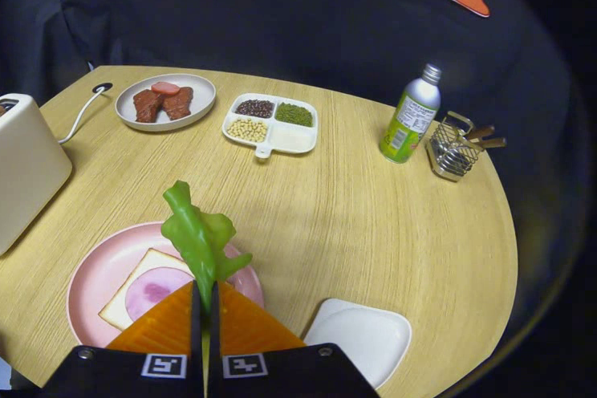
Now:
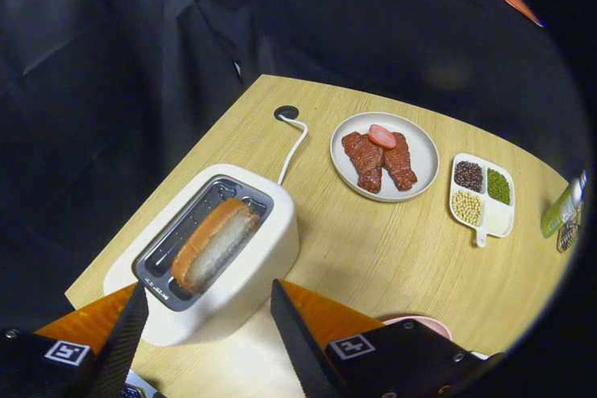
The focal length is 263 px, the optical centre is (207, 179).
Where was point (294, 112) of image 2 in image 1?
[109, 86]
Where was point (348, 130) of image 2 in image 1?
[141, 88]
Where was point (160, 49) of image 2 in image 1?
[25, 49]
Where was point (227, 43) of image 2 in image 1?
[82, 44]
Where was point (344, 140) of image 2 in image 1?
[136, 95]
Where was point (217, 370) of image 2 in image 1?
[3, 287]
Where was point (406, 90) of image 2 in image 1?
[225, 65]
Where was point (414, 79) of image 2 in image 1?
[230, 54]
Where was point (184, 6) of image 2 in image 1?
[53, 13]
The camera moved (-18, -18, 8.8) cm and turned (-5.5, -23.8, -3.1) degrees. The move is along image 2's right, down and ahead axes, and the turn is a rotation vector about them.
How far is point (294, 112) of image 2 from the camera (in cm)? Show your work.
Match in image 1: (109, 86)
Lens distortion: too large to triangulate
Depth by eye ≈ 56.8 cm
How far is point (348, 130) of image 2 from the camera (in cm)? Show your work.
Match in image 1: (141, 88)
Lens distortion: too large to triangulate
Depth by eye ≈ 45.6 cm
